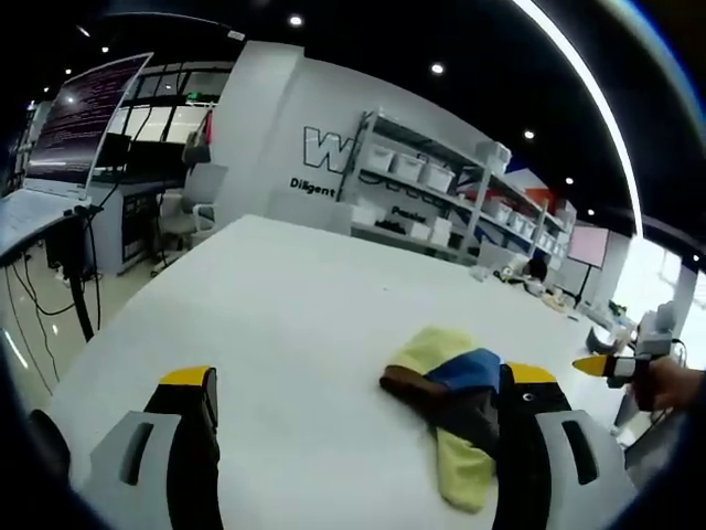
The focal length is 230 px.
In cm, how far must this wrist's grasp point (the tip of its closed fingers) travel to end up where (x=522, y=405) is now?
9.1

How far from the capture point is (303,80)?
2052 mm

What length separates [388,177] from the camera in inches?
87.84

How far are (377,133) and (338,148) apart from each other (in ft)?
1.67

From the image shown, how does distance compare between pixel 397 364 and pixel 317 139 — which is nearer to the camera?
pixel 397 364

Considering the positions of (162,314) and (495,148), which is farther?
(495,148)

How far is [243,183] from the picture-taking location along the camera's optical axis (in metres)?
2.15

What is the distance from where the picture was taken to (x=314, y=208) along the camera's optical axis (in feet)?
3.75

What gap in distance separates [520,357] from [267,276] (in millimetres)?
567

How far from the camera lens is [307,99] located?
7.119ft

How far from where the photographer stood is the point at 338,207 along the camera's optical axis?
1.19 metres

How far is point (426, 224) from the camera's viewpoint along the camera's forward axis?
279.0 cm

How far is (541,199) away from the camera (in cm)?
354.6

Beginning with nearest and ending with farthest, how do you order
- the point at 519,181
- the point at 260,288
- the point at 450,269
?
the point at 260,288, the point at 450,269, the point at 519,181

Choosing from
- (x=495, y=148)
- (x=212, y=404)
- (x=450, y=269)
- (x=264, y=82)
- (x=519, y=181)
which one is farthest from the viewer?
(x=519, y=181)

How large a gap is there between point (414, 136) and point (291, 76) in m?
1.56

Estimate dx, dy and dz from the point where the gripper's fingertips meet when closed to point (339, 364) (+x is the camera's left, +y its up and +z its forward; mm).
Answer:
(21, -72, 144)

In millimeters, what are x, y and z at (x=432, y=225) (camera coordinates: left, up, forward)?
(-875, 455, 2613)

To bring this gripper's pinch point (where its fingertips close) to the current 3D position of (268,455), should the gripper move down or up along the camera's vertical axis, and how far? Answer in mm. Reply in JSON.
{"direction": "down", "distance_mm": 100}

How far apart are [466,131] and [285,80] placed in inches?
101.35

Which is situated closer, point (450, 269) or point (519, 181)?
point (450, 269)

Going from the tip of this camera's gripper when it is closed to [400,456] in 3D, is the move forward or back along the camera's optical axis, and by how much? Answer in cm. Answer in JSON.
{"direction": "forward", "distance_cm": 3.3}

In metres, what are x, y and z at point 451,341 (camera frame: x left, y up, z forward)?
(-0.117, -0.096, 0.264)

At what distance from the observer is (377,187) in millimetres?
2771

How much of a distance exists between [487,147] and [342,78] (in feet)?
6.88

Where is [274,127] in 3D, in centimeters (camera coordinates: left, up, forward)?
(92.3, 150.9, 213.7)

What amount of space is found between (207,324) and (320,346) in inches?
6.08
